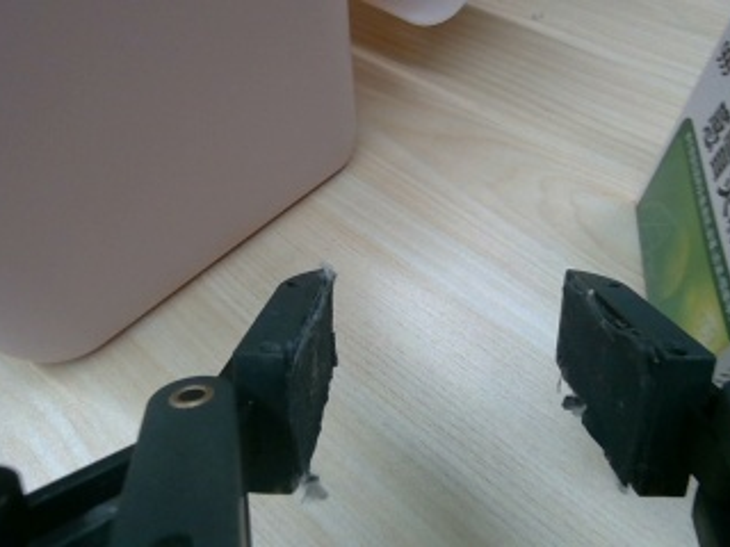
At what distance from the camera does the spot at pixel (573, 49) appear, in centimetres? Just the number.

25.3

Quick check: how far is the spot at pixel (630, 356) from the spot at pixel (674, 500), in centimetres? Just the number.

8.4

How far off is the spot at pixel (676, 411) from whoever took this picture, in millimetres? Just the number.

67

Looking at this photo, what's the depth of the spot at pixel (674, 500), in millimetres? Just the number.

125

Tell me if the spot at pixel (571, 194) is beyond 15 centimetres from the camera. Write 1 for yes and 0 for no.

1

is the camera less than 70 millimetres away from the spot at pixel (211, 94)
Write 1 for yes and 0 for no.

0

